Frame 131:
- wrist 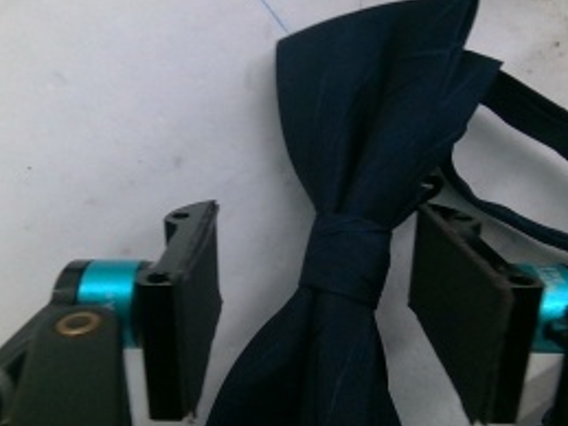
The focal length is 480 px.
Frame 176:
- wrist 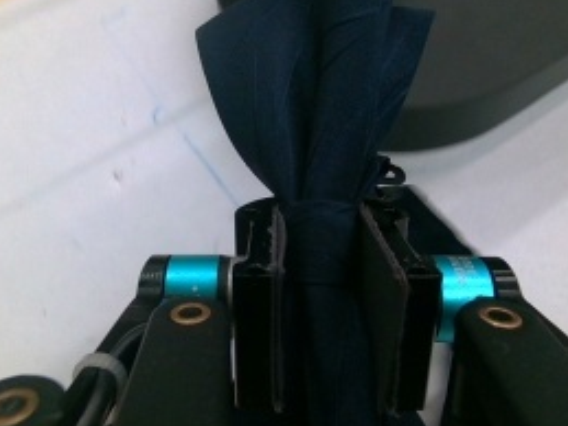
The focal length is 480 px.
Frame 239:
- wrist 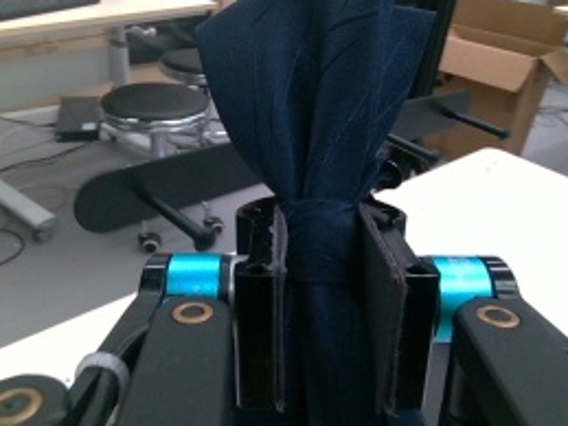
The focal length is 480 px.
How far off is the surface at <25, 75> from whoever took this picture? Judging by eye, the surface at <25, 75> is 62.3 in from the camera.
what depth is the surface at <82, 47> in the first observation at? Measured from the camera, the surface at <82, 47> in the first observation is 5.3 in away.
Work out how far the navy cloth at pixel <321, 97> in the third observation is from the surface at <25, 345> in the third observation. distance from the navy cloth at pixel <321, 97> in the third observation to the surface at <25, 345> in the third observation is roughly 14.2 in
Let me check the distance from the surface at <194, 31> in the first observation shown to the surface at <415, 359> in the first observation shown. The real-world distance between the surface at <194, 31> in the first observation shown and the surface at <415, 359> in the first observation shown is approximately 4.1 in.
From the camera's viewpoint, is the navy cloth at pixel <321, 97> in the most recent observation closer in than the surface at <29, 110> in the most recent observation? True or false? True
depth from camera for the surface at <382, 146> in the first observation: The surface at <382, 146> in the first observation has a depth from the camera of 4.0 in.
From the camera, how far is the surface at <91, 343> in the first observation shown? The surface at <91, 343> in the first observation shown lies at roughly 2.3 in from the camera.
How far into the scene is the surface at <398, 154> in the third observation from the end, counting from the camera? The camera's distance to the surface at <398, 154> in the third observation from the end comes out to 3.9 in.
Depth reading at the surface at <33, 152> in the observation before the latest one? Looking through the camera, the surface at <33, 152> in the observation before the latest one is about 8.0 in away.
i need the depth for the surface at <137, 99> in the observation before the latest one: The image puts the surface at <137, 99> in the observation before the latest one at a depth of 8.4 in.
